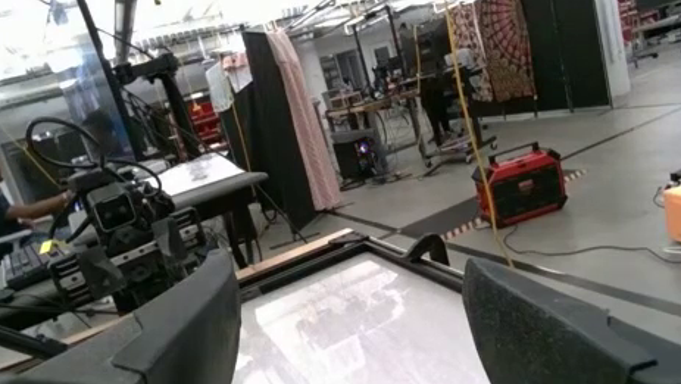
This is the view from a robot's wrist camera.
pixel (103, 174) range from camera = 61 cm.
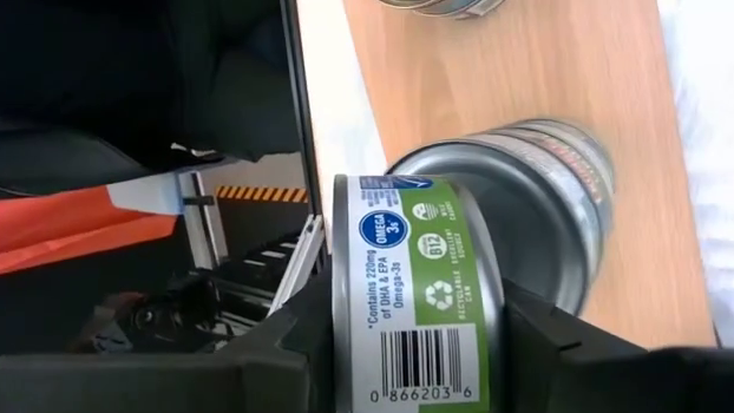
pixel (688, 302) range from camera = 23 cm.
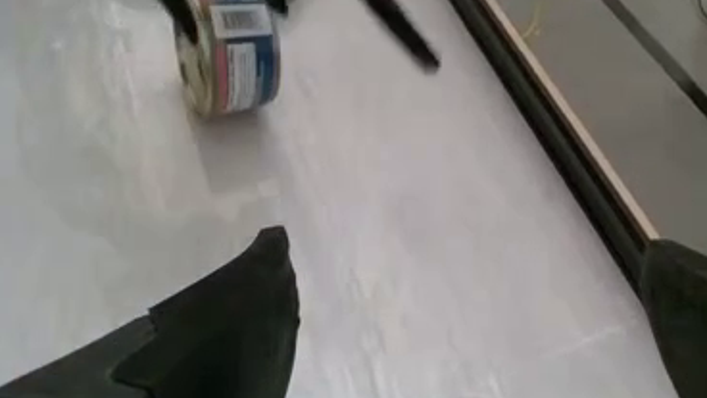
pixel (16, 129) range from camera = 38 cm.
